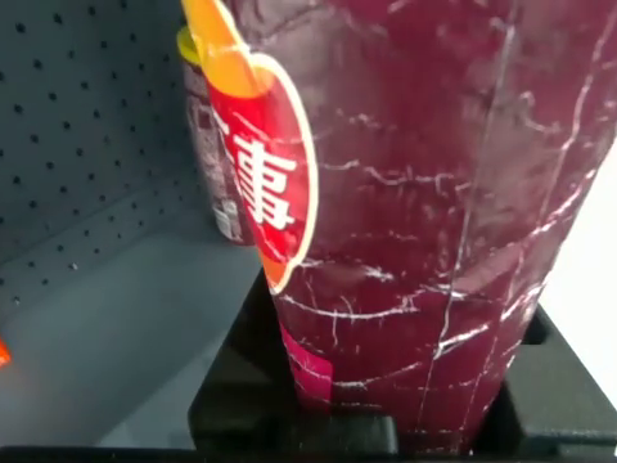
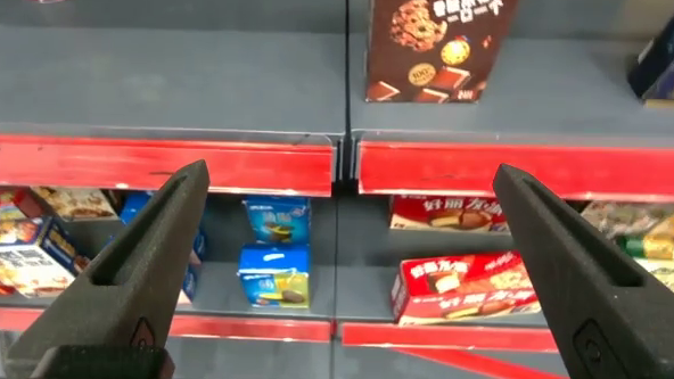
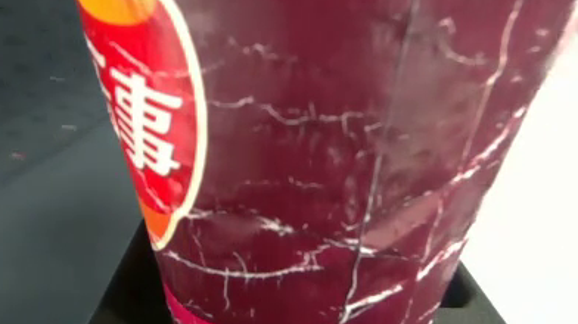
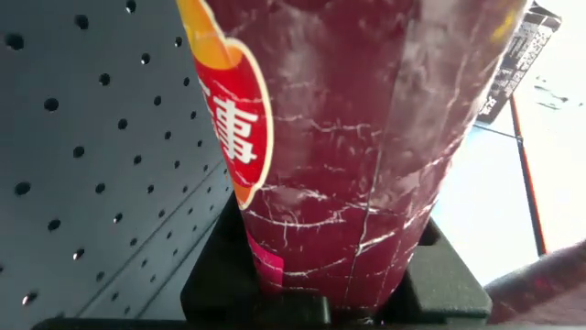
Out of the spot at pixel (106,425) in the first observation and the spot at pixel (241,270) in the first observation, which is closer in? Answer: That's the spot at pixel (106,425) in the first observation.
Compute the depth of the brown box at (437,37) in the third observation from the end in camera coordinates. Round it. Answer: 23 cm from the camera.
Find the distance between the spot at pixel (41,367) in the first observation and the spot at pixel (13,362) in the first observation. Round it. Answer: Around 2 cm, point to point.
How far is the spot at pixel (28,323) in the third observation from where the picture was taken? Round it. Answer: It's about 29 cm away.
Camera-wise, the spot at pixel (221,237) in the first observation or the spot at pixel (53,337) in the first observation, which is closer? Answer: The nearer one is the spot at pixel (53,337) in the first observation.
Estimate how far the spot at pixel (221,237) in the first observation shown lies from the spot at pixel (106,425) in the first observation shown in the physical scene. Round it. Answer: Straight line: 20 cm.
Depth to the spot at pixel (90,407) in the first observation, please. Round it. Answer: It's 31 cm away.
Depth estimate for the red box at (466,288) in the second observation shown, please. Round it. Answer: Maybe 48 cm.
